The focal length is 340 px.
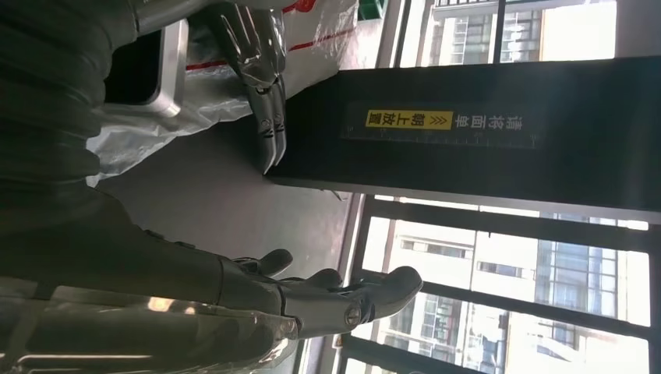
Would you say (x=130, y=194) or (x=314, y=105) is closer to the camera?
(x=130, y=194)

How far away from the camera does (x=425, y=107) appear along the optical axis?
375mm

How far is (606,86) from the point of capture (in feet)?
1.03

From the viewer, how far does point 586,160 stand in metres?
0.30

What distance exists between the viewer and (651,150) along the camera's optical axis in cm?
28.7

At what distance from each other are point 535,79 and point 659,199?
150mm

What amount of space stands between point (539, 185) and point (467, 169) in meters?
0.07

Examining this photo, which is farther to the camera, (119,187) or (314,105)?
(314,105)

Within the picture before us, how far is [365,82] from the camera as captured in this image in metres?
0.41

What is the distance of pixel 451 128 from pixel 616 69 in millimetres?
156

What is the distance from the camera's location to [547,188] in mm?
308

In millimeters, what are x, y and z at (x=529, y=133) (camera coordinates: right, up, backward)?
(196, 57, -327)

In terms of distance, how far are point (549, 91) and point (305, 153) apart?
0.27 metres

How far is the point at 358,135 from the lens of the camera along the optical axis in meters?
0.40

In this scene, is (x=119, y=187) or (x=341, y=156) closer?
(x=119, y=187)

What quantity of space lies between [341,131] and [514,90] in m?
0.19

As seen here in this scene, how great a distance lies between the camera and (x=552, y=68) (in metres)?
0.34

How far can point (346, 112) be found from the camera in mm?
410

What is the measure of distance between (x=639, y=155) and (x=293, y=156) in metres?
0.34

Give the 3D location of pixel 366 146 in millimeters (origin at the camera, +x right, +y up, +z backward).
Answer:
(43, 51, -388)

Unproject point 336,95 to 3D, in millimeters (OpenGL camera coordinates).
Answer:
(9, 121, -424)
